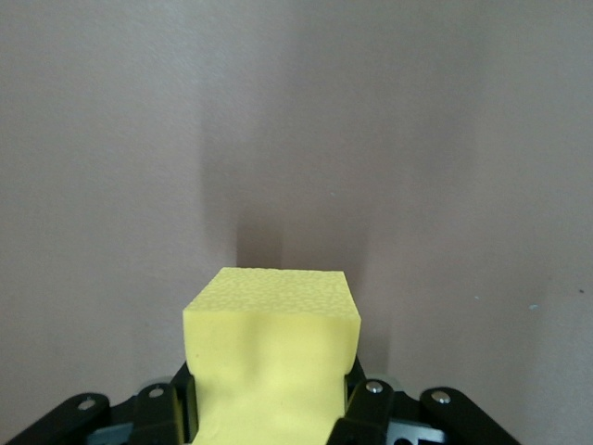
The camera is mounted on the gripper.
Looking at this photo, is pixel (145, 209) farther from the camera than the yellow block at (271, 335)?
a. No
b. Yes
b
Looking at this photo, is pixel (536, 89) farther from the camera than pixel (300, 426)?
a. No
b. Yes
b
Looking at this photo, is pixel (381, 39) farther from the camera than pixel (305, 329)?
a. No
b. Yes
b
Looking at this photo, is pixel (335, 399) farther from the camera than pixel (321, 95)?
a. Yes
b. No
b
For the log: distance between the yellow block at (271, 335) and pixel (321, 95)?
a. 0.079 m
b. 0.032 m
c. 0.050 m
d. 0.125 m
d
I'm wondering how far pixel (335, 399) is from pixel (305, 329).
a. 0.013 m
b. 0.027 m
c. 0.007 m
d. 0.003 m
b
